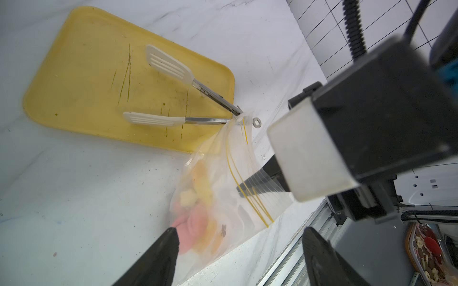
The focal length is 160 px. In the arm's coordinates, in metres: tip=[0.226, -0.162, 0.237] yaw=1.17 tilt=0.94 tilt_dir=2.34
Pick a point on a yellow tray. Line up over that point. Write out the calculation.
Yellow tray: pixel (96, 79)
Going straight down, the gripper lands at: (176, 218)
Gap right in the picture ≈ -0.155 m
Gap up in the picture ≈ 0.201 m
Picture right, in the arm's axes = (cos(yaw), sin(yaw)) = (cos(1.17), sin(1.17)) = (0.390, 0.921)
Picture up, in the arm's axes = (-sin(yaw), cos(yaw)) = (-0.921, 0.390)
Move = gap right × picture right + gap up × picture up = -0.155 × (0.390, 0.921) + 0.201 × (-0.921, 0.390) = (-0.246, -0.064) m
New position = tip + move = (0.226, -0.162) + (-0.246, -0.064) = (-0.020, -0.226) m
Distance to move = √((-0.246)² + (-0.064)²) = 0.254 m
Already lined up (within 0.02 m)? 0.254 ≥ 0.02, so no
